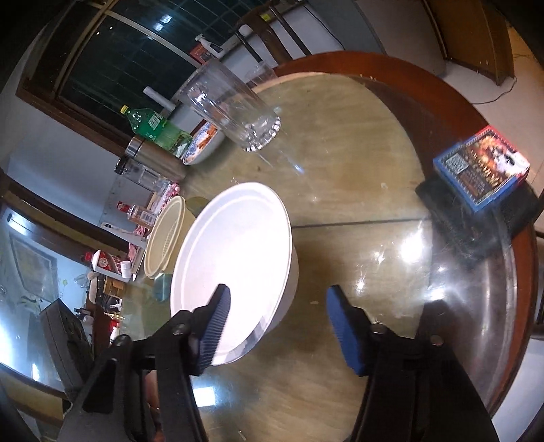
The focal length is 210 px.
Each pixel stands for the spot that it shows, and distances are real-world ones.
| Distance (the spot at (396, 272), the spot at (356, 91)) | 11 inches |
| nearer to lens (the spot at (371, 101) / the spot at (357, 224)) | the spot at (357, 224) |
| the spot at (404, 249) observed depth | 6 inches |
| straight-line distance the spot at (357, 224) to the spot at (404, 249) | 2 inches |
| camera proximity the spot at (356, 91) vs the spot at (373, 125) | the spot at (373, 125) |
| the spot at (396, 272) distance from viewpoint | 6 inches |
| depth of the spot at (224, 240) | 8 inches |
